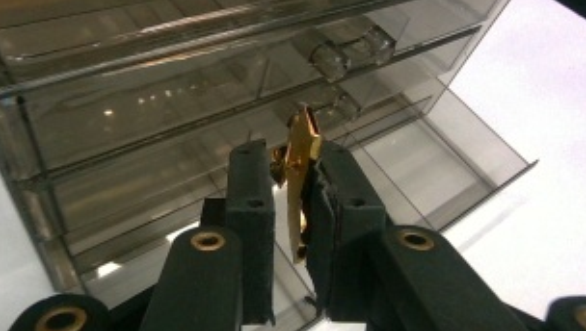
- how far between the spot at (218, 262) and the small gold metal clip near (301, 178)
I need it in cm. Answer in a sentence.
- Going straight from the spot at (218, 262) to the small gold metal clip near (301, 178) covers 4 cm.
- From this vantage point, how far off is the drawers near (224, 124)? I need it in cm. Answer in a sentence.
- Along the camera's viewing axis, the drawers near (224, 124) is 14 cm out.
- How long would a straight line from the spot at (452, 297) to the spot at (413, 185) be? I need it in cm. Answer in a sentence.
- As the crow flies, the spot at (452, 297) to the spot at (413, 185) is 18 cm.
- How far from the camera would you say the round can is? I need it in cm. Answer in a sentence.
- There isn't a round can in this view.
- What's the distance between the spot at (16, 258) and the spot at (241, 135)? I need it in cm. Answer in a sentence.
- The distance of the spot at (16, 258) from the spot at (241, 135) is about 10 cm.
